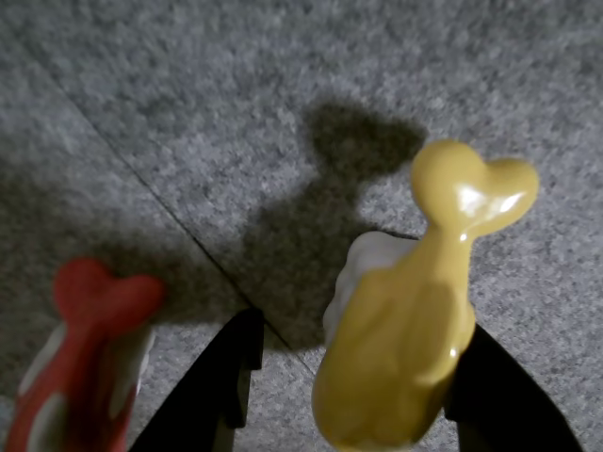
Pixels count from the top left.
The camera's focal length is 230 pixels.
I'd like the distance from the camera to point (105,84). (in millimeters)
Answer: Roughly 76 millimeters.
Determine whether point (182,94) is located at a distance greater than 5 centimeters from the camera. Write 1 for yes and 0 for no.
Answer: 1
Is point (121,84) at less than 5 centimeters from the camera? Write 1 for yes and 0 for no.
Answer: 0
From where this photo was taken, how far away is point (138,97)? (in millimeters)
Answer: Roughly 78 millimeters.
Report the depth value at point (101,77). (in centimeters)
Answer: Roughly 7.5 centimeters.
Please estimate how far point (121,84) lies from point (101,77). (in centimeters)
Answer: Roughly 0.6 centimeters.
